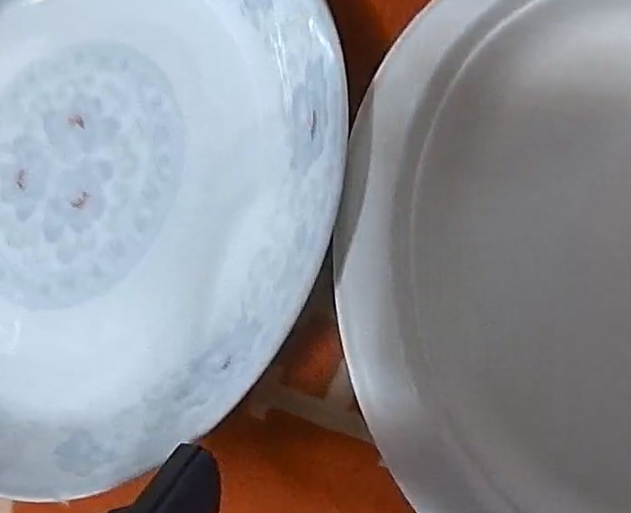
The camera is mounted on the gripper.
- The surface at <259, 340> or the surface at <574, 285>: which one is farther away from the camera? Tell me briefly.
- It's the surface at <574, 285>.
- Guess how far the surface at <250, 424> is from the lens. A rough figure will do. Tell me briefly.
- I'd say 0.14m.
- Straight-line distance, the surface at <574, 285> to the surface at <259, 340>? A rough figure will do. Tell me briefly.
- Close to 0.09m.
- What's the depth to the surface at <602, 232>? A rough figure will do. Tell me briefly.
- Roughly 0.14m from the viewpoint.
